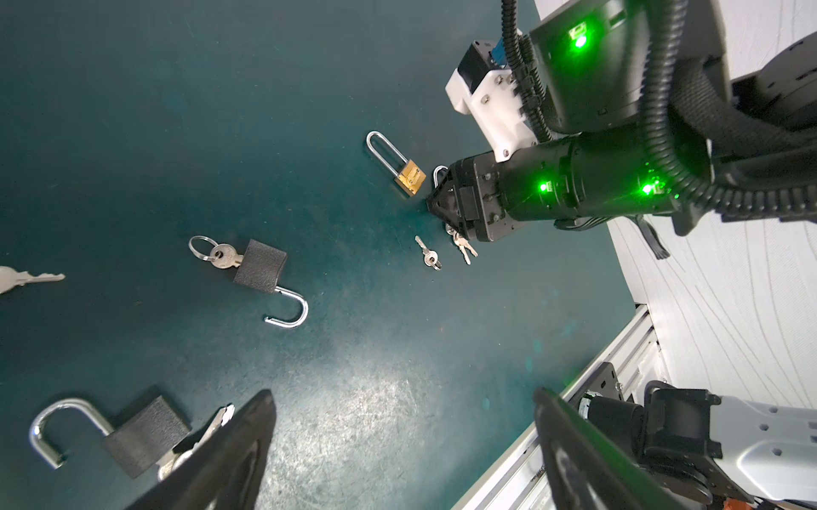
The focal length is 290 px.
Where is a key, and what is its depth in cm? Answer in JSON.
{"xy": [429, 256], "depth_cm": 30.8}
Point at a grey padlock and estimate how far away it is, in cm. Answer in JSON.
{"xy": [137, 443], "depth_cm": 16.2}
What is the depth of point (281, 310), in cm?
22.5
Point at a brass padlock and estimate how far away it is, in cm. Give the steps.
Position in the image: (409, 177)
Endpoints: (369, 132), (419, 188)
Span in the image = √((419 - 369)² + (188 - 132)²) = 75 px
Real span ≈ 7.5 cm
Depth = focal length · real span / span in the image = 290 · 7.5 / 75 = 29.0 cm
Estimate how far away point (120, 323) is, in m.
0.176
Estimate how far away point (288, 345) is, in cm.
22.2
